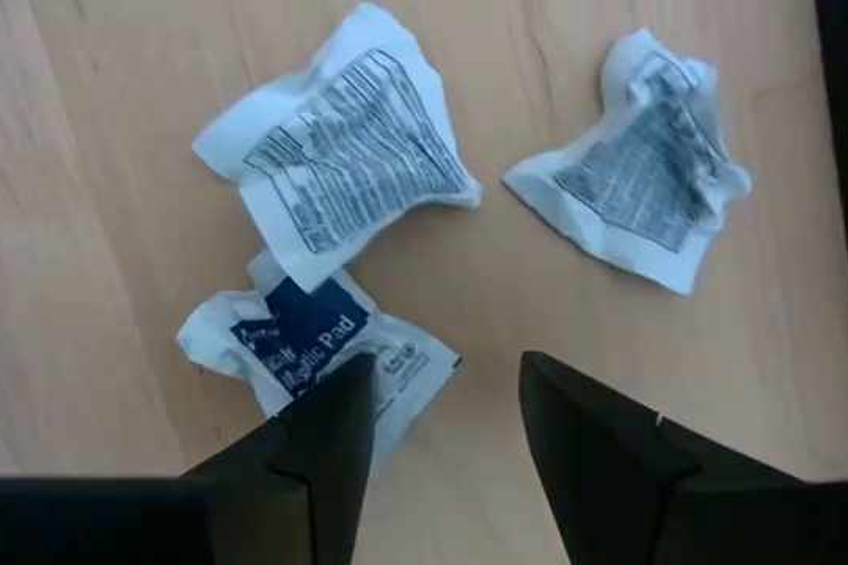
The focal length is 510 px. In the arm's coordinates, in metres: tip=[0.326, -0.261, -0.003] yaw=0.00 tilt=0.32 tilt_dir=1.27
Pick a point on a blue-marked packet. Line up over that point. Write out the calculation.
Blue-marked packet: at (401, 369)
Spot straight below the gripper: (441, 371)
Gap right in the image ≈ -0.009 m
Gap up in the image ≈ 0.001 m
Image right, in the arm's axes = (cos(yaw), sin(yaw)) = (cos(0.00), sin(0.00)) = (1.000, 0.000)
Image up, in the arm's axes = (-sin(yaw), cos(yaw)) = (0.000, 1.000)
Move = gap right × image right + gap up × image up = -0.009 × (1.000, 0.000) + 0.001 × (0.000, 1.000) = (-0.009, 0.001) m
Goal = tip + move = (0.326, -0.261) + (-0.009, 0.001) = (0.317, -0.260) m
Distance to move = √((-0.009)² + 0.001²) = 0.009 m
Lined up before moving (within 0.02 m)? 0.009 < 0.02, so yes
